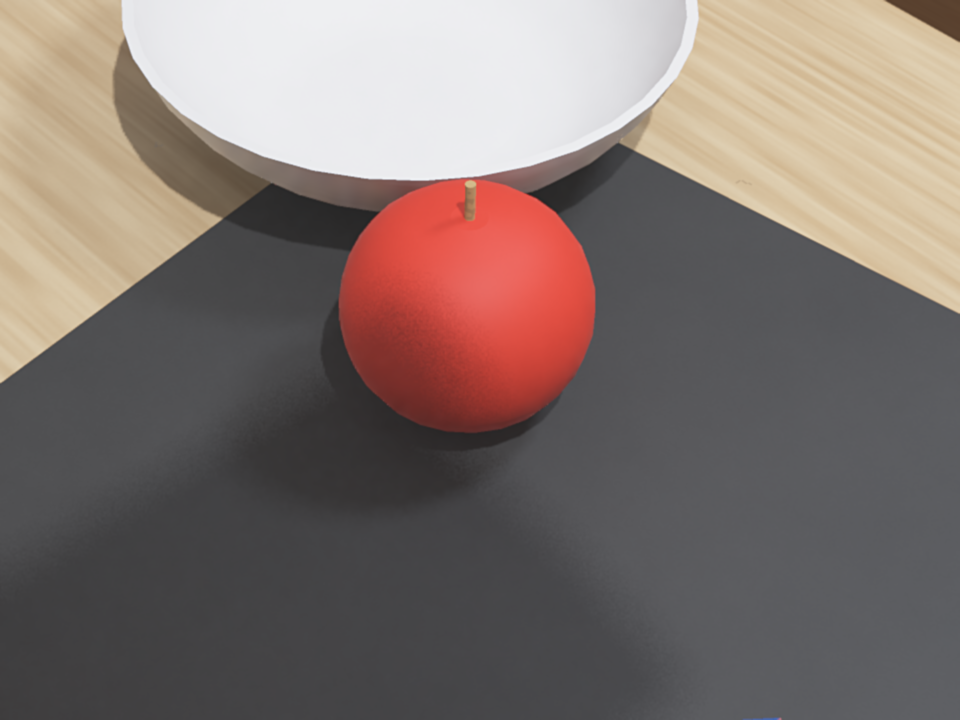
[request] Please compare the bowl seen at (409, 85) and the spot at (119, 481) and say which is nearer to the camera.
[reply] The spot at (119, 481)
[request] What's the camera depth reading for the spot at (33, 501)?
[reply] 0.458 m
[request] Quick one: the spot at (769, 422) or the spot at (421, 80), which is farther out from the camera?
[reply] The spot at (421, 80)
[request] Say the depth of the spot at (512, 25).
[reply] 0.584 m
